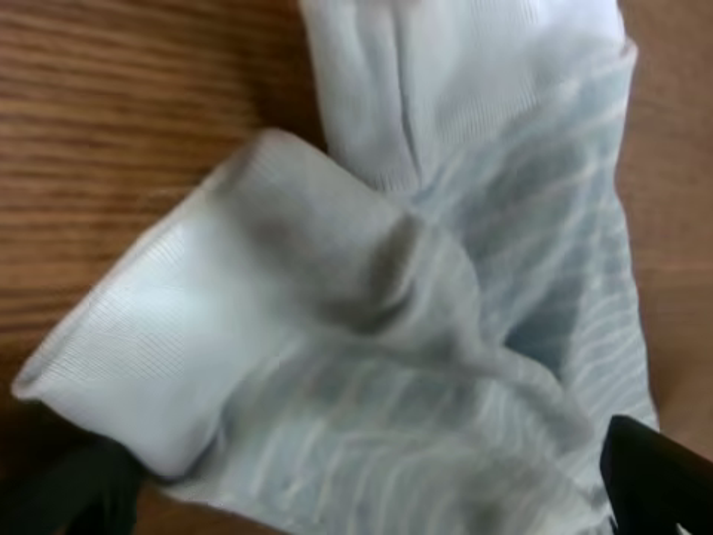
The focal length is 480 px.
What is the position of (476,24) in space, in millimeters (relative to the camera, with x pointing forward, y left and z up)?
(93, -23, 48)

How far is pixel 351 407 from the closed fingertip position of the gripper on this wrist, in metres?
0.020

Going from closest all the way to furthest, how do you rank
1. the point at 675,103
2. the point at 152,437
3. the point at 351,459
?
the point at 152,437 < the point at 351,459 < the point at 675,103

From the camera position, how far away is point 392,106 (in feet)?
0.298

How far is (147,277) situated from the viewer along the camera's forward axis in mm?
86

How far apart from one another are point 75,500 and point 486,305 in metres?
0.093

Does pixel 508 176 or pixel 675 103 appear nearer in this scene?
pixel 508 176

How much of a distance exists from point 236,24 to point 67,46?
2.6 cm

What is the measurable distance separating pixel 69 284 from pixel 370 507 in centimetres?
9.4

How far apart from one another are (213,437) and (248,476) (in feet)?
0.043

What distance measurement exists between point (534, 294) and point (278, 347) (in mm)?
67

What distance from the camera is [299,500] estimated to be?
0.117 meters

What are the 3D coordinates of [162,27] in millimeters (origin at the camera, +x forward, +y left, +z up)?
(77, 30, 38)

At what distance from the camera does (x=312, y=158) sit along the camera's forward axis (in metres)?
0.087

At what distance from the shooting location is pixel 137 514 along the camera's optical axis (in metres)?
0.107

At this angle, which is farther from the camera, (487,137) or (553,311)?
(553,311)

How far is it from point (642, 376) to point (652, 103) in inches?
4.24

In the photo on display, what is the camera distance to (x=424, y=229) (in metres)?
0.100

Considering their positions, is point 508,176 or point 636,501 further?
point 508,176

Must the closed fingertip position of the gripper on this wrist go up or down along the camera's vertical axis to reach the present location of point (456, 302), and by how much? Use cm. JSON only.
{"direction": "up", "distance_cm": 2.6}

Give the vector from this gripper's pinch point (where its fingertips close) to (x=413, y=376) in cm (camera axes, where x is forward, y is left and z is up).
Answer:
(2.2, -1.1, 0.7)

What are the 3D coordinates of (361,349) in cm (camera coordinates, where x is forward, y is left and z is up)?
(10.9, -0.1, -1.9)

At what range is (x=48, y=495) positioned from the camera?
0.070 metres

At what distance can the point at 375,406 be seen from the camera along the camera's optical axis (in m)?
0.116

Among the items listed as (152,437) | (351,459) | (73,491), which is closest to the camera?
(73,491)

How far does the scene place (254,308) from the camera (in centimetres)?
9.7

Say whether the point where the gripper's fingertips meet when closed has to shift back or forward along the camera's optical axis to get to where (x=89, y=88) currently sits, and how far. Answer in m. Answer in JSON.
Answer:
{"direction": "back", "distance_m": 0.020}
